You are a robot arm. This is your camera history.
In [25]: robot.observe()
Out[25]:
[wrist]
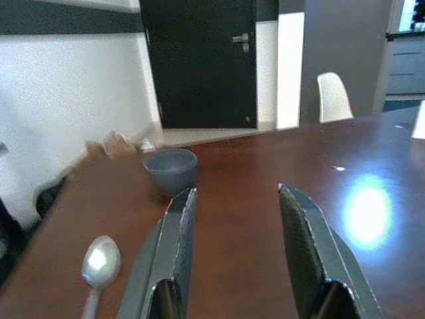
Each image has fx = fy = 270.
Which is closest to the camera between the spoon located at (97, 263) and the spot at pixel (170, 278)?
The spot at pixel (170, 278).
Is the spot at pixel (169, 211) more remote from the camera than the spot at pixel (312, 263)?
Yes.
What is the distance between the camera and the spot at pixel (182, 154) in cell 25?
Approx. 0.489 metres.
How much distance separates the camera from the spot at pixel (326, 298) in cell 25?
Approx. 0.068 metres.
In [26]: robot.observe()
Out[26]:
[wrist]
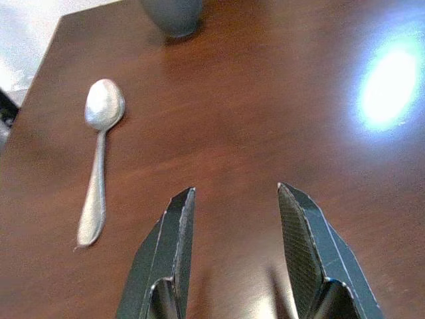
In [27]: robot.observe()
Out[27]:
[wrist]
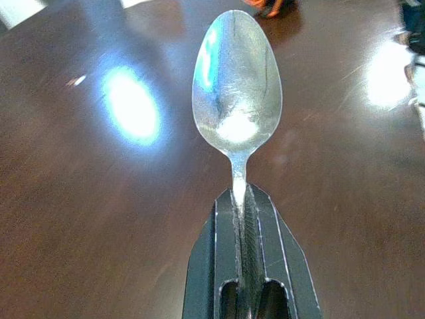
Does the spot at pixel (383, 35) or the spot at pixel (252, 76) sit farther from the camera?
The spot at pixel (383, 35).
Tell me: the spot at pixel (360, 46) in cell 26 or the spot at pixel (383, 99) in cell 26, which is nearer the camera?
The spot at pixel (383, 99) in cell 26.
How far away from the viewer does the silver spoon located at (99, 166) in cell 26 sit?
Approx. 0.219 metres.
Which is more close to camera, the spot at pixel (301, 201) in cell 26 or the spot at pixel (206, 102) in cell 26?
The spot at pixel (301, 201) in cell 26.
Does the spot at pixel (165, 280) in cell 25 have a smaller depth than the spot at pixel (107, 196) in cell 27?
Yes.
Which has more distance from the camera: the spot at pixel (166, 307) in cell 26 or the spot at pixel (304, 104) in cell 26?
The spot at pixel (304, 104) in cell 26.
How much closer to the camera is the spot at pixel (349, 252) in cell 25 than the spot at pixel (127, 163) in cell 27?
0.151 metres.
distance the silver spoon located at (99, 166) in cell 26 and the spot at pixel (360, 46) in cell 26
Approx. 0.261 metres.
